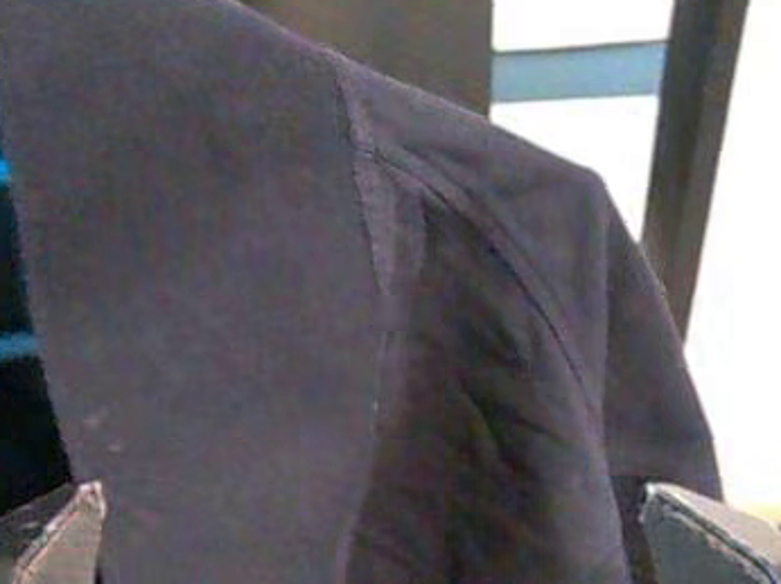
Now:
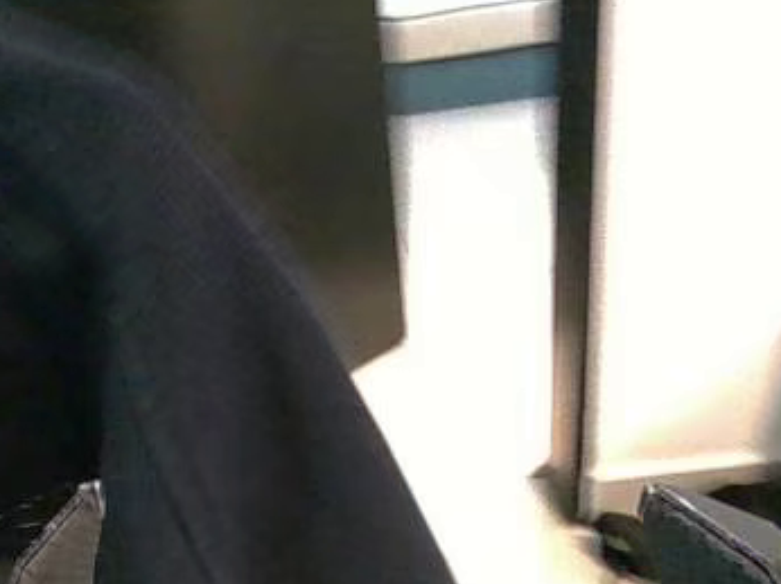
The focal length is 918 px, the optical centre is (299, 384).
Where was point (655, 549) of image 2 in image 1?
on the gripper
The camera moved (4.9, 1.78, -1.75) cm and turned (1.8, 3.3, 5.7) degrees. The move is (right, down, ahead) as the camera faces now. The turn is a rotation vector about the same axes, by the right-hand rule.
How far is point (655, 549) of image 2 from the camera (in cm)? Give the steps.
In image 1: it moves with the camera, so can't triangulate
Depth ≈ 11.0 cm
